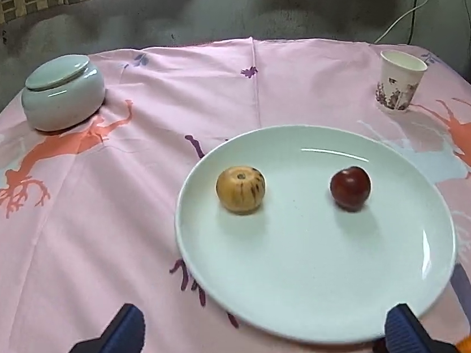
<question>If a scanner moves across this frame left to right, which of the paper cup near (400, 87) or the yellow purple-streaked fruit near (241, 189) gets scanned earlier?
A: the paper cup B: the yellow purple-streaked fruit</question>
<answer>B</answer>
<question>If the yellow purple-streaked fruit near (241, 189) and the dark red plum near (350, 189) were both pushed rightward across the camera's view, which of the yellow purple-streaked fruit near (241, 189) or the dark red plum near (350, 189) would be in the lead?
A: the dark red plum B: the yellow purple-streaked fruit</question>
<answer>A</answer>
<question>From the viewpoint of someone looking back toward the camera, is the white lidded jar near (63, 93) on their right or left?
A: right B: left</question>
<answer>A</answer>
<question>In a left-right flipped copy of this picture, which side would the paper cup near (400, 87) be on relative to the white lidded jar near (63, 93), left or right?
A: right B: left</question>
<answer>B</answer>
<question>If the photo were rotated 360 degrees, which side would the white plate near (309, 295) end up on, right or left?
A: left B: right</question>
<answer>B</answer>
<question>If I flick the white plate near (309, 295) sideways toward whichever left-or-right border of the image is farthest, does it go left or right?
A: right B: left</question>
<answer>B</answer>
